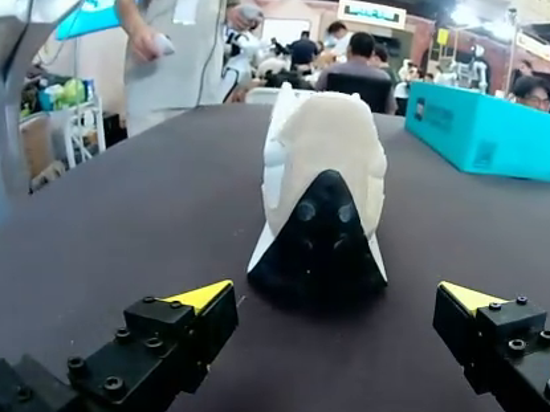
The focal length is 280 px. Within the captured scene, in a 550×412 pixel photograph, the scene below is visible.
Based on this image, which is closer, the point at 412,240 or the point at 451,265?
the point at 451,265

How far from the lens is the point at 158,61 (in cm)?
77.6

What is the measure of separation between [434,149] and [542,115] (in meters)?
0.24

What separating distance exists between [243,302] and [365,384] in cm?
8.8

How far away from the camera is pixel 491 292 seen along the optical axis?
0.512 ft

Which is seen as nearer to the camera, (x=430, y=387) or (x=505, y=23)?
(x=430, y=387)

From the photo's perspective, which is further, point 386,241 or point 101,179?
point 101,179

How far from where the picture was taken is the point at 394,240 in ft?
0.74

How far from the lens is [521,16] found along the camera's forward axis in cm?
300.1

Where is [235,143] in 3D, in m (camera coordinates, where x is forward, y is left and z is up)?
(0.487, 0.073, 0.109)

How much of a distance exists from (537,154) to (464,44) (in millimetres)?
6022

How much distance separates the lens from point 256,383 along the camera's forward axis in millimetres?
119

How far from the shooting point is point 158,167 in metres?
0.38

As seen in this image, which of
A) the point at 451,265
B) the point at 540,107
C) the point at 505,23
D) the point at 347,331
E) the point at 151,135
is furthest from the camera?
the point at 505,23

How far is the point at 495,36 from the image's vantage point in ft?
11.88

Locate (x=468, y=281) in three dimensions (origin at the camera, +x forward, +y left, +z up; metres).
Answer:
(0.170, -0.144, -0.062)

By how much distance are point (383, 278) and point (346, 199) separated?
7.2 cm

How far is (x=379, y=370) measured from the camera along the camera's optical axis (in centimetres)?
12.0

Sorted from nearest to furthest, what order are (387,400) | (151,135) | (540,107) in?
(387,400) → (151,135) → (540,107)

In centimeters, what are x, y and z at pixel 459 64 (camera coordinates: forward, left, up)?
(368.2, -316.4, 254.1)

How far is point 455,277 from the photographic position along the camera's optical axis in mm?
176

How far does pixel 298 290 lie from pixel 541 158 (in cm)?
53.5

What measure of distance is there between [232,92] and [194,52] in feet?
9.07
